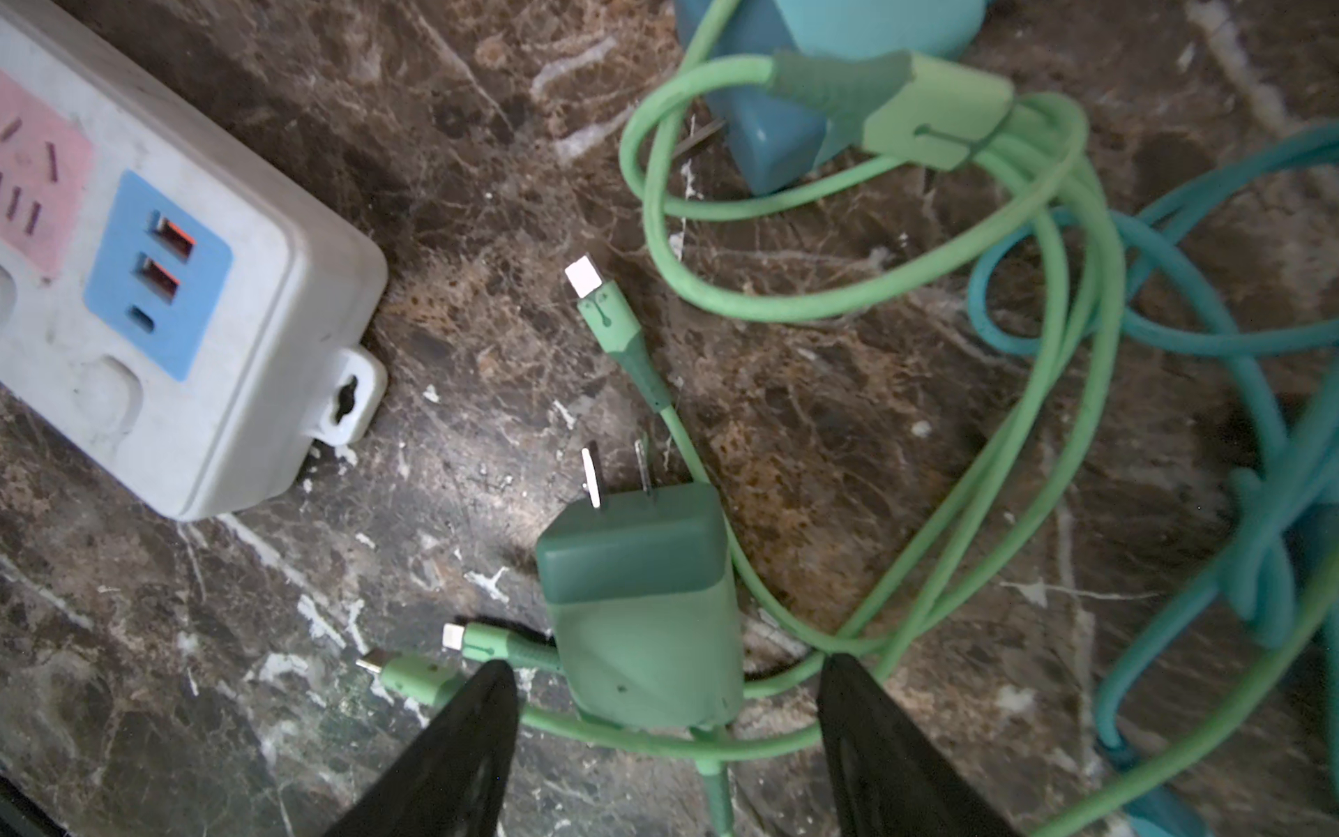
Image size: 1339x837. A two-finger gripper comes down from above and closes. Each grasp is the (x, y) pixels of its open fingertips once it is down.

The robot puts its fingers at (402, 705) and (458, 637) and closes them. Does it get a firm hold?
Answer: Yes

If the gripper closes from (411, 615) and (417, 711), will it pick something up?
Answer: Yes

